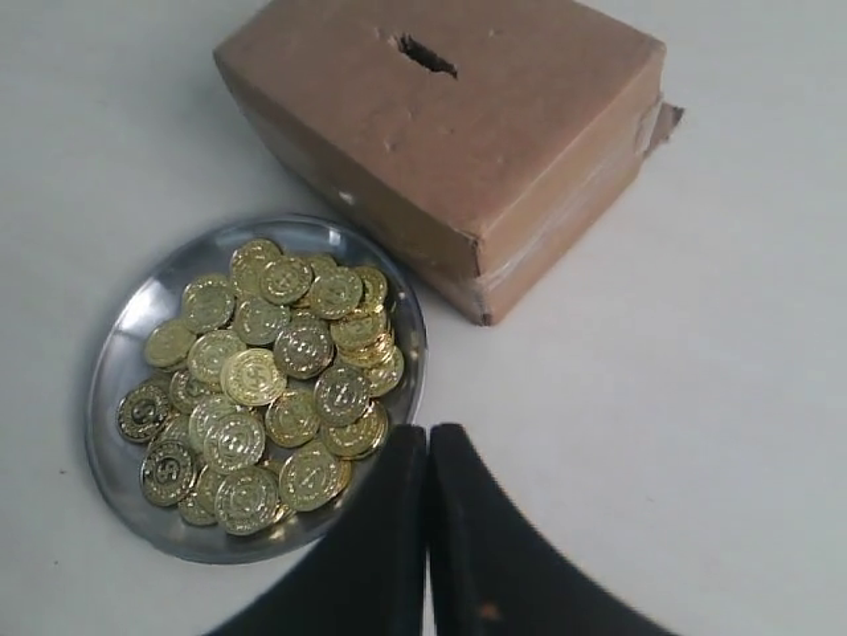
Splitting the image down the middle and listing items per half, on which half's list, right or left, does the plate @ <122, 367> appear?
Left
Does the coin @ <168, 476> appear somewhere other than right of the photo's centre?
Yes
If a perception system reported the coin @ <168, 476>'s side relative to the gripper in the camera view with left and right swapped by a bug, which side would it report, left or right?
Right
